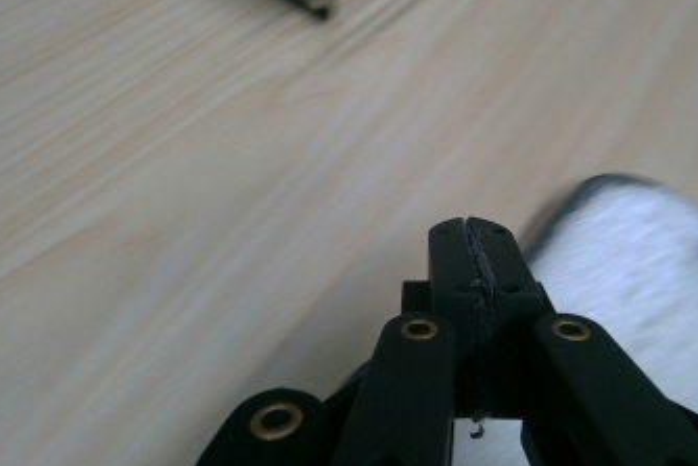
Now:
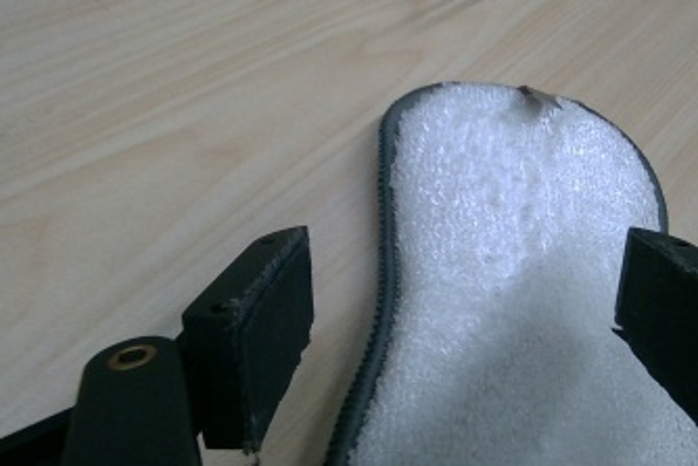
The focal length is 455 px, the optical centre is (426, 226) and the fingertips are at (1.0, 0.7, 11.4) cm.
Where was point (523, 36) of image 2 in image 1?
[444, 53]
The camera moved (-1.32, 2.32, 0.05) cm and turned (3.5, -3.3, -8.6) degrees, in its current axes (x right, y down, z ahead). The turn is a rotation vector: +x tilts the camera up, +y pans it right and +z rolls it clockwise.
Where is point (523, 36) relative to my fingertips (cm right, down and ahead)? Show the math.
Match in image 1: (444, 53)
Lens distortion: small
With the camera's turn undone = (444, 53) rotated by (-3.5, 3.3, 8.6) degrees = (493, 90)
Disparity in y = 90 − 36 = 54 px
Pixels from centre = 90 − 226 = -136 px
Depth = (focal length × move down − pixels from centre × move ahead) ÷ disparity = (455 × 2.32 − (-136) × 0.05) ÷ 54 = (1055.6 − (-6.8)) ÷ 54 = 1062.4 ÷ 54 = 19.7 cm
Right of the camera = (x − centre x) × depth ÷ focal length = (523 − 426) × 19.7 ÷ 455 = 4.2 cm
Down from the camera = (y − centre y) × depth ÷ focal length = (36 − 226) × 19.7 ÷ 455 = -8.2 cm
Offset = (right, down, depth) − fingertips = (4.2, -8.2, 19.7) − (1.0, 0.7, 11.4) = (3.2, -8.9, 8.3) cm
If I closed now, would that point be between the fingertips? no
